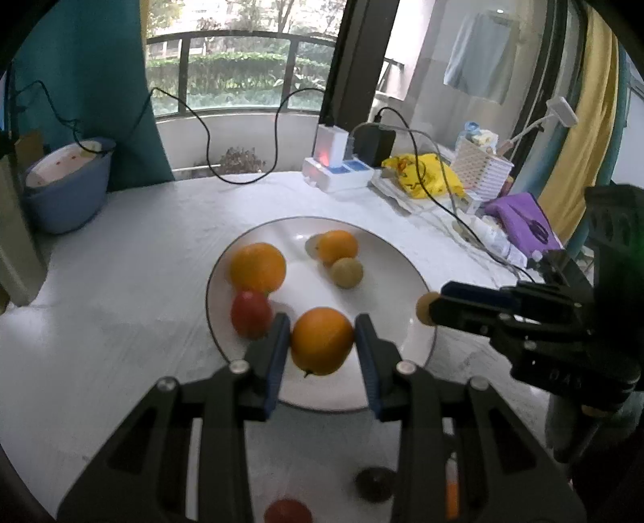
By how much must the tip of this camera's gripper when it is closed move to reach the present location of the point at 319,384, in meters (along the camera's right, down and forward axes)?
(0.000, 0.049, 0.020)

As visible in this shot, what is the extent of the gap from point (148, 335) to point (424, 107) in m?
2.381

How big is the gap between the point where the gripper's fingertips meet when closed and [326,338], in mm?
22

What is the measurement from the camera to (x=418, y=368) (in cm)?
7.5

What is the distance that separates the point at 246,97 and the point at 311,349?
6.385 ft

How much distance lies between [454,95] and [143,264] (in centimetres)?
235.2

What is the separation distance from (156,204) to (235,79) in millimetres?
1693

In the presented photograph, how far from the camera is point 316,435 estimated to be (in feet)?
0.421

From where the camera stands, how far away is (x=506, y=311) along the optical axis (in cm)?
10.8

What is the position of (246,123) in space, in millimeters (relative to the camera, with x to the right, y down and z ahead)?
(-510, -947, 1479)

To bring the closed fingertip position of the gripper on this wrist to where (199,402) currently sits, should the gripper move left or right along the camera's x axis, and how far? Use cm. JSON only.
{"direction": "left", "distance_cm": 3.8}

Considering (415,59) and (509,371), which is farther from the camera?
(415,59)

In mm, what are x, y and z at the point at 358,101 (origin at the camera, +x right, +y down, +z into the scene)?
(70, -283, 372)

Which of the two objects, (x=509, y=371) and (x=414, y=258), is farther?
(x=414, y=258)

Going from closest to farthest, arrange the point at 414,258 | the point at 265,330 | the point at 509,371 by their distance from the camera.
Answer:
the point at 265,330
the point at 509,371
the point at 414,258

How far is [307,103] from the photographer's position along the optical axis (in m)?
1.736

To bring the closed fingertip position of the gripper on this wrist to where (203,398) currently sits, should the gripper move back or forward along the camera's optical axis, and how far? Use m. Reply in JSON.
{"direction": "back", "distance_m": 0.067}

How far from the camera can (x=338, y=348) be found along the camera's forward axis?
0.109m

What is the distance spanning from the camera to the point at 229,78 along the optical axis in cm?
132.0

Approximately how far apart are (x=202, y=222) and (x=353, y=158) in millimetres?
267

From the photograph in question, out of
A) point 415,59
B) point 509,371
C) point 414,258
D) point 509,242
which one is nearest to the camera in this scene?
point 509,371

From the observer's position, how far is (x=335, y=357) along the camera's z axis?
0.355 feet

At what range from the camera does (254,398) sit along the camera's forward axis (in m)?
0.068

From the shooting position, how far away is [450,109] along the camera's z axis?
69.90 inches

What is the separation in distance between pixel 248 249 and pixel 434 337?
0.150 meters

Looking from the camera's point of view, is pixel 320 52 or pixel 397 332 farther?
pixel 320 52

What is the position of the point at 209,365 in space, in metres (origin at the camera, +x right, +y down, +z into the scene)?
(-0.076, 0.073, 0.147)
